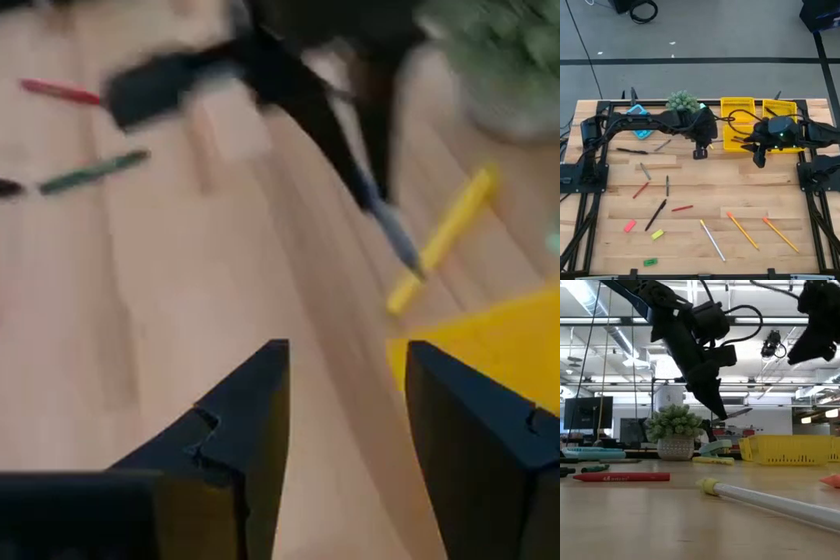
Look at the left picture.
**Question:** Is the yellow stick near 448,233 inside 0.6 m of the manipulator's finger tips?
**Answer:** yes

